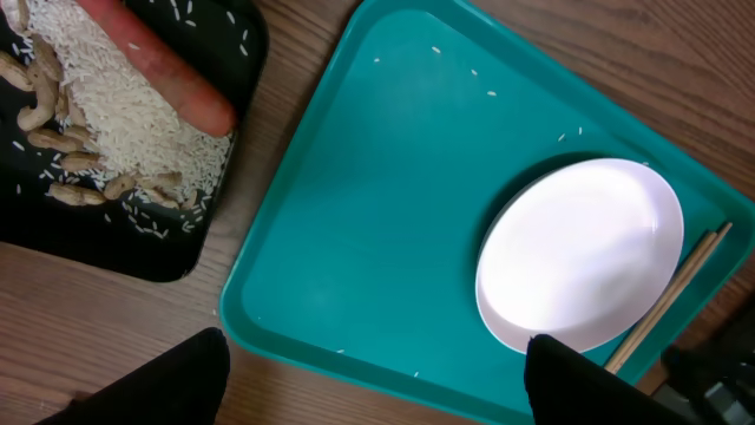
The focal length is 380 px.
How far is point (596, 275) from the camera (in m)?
0.350
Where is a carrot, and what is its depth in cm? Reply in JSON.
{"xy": [165, 71], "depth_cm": 21.6}
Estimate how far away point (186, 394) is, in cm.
7.6
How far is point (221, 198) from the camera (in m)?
0.276
